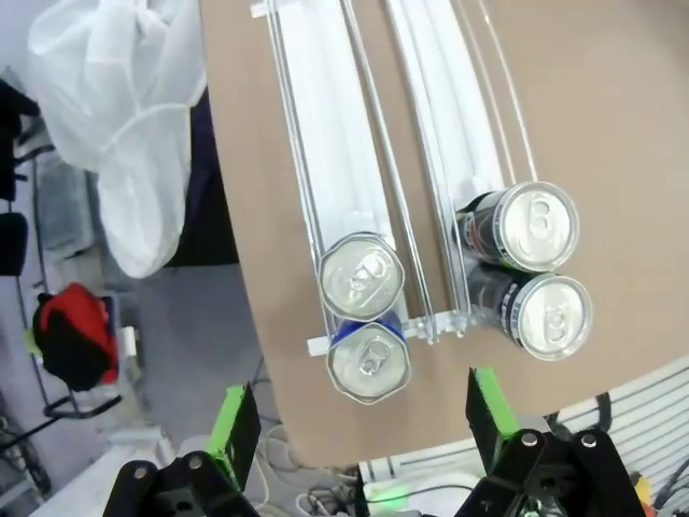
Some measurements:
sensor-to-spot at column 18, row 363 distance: 1370 millimetres
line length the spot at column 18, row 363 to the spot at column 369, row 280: 2043 millimetres
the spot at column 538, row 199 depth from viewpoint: 214 millimetres
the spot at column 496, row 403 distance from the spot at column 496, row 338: 278 millimetres
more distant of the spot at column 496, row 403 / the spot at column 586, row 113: the spot at column 586, row 113
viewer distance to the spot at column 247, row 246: 372 millimetres
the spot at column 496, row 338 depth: 371 millimetres
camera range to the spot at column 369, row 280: 224 millimetres
